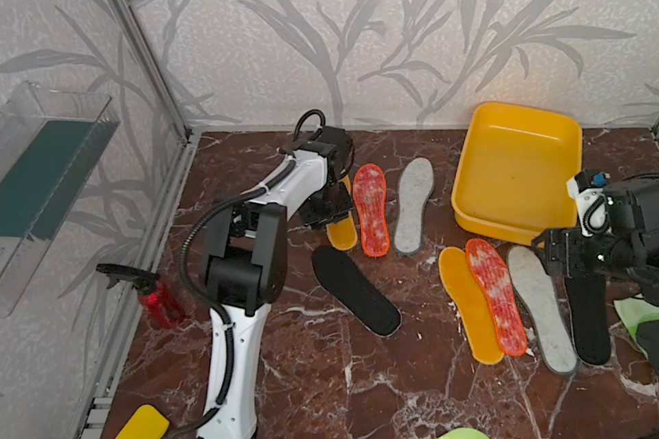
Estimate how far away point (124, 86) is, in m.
1.036
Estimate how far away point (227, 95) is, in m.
1.187
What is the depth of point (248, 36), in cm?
107.4
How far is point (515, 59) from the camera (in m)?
1.125
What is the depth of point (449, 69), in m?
1.142
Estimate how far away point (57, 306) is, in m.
0.840
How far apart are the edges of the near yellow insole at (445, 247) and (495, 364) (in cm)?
23.8
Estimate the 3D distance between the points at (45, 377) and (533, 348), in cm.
80.6
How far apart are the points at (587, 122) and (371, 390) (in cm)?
81.7
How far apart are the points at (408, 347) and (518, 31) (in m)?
0.679
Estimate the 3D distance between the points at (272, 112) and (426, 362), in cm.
70.7
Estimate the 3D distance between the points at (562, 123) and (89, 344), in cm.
106.8
